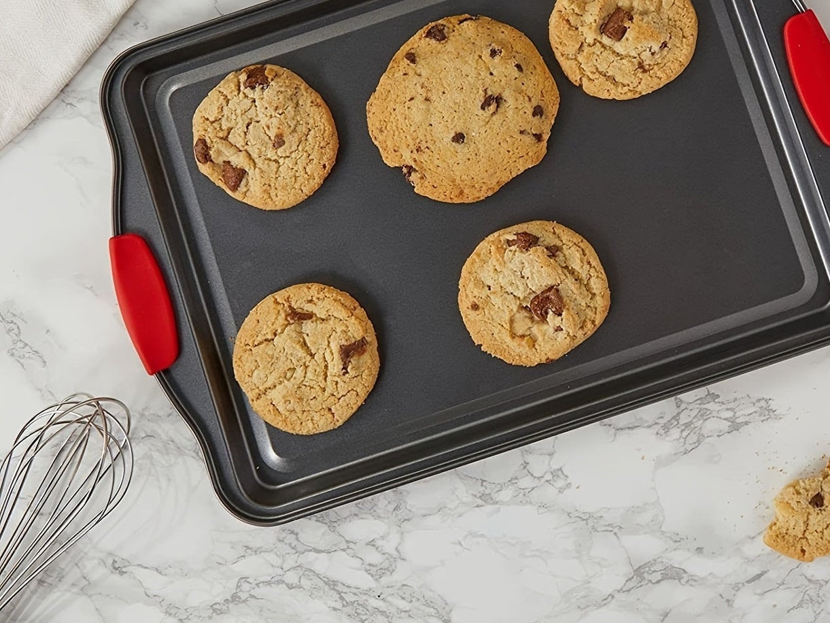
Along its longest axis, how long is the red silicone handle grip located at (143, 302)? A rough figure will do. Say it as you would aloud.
sixty-seven millimetres
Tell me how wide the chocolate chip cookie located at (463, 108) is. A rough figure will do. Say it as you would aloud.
eighty-seven millimetres
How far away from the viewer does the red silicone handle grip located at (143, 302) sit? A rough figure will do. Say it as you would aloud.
five hundred seventy-nine millimetres
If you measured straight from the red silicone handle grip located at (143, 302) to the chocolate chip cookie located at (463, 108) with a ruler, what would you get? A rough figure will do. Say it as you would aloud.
one hundred seventy-eight millimetres
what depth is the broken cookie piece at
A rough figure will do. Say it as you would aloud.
six hundred six millimetres
